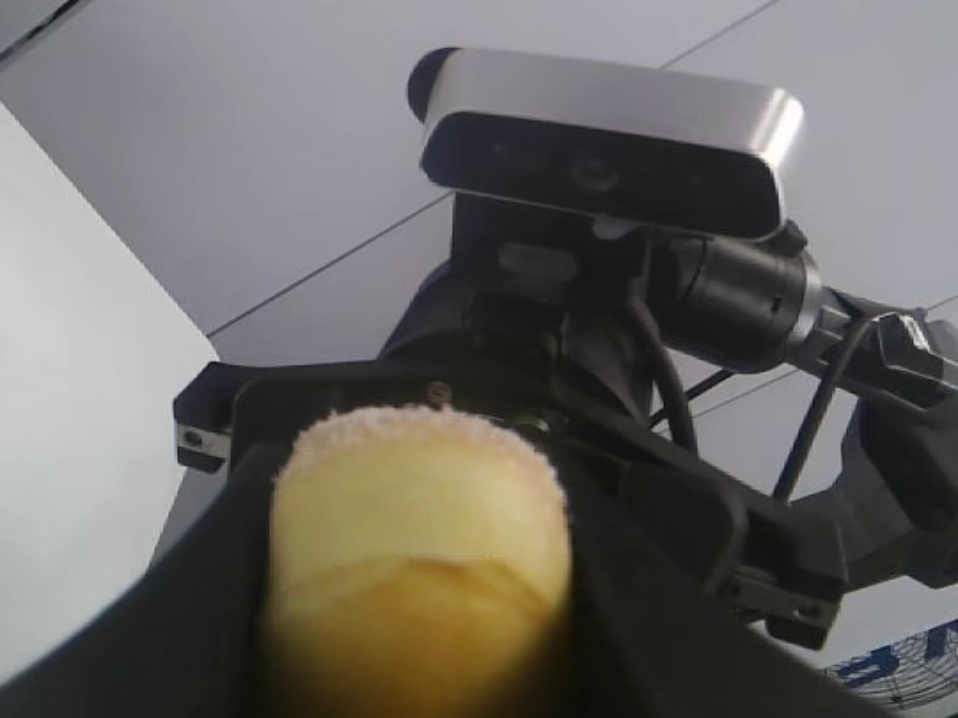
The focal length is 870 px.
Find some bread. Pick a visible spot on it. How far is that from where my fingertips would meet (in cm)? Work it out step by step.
Where the fingertips would meet: at (408, 511), depth ≈ 12.0 cm
Bread: at (419, 559), depth ≈ 7.9 cm
Forward = object depth − fingertip depth = 7.9 − 12.0 = -4.1 cm
Right of the fingertips ≈ 0.0 cm
Down from the fingertips ≈ -0.7 cm
Distance = √(forward² + right² + down²) = √((-4.1)² + 0.0² + (-0.7)²) = 4.2 cm
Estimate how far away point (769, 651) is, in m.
0.072
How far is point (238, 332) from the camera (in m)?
0.951
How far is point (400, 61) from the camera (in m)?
0.805
